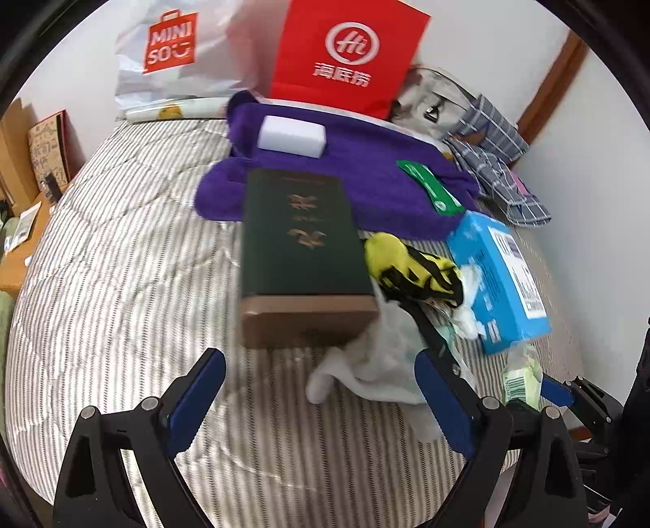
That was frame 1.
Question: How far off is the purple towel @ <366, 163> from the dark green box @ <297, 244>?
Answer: Around 24.4 cm.

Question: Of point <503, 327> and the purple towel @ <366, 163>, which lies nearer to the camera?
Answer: Point <503, 327>.

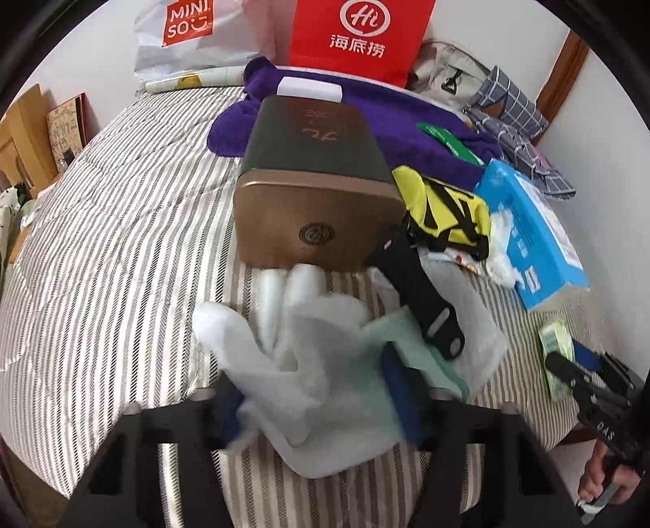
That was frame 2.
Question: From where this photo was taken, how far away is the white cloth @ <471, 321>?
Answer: Around 15.8 cm.

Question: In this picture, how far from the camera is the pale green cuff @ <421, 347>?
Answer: Around 13.5 cm.

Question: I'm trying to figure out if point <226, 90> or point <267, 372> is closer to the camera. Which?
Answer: Point <267, 372>.

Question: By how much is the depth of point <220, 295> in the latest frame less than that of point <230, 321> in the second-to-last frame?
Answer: 4.0 cm.

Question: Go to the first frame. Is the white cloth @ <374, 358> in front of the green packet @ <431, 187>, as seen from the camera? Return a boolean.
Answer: True

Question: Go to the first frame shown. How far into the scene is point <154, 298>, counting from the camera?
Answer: Around 16.4 cm.

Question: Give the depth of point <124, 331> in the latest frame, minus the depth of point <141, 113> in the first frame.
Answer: -14.1 cm.

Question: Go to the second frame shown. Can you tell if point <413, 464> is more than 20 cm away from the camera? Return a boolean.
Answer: False

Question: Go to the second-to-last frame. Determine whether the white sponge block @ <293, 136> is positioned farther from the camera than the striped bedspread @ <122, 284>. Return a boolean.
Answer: True

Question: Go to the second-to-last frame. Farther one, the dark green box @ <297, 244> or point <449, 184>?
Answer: Point <449, 184>.

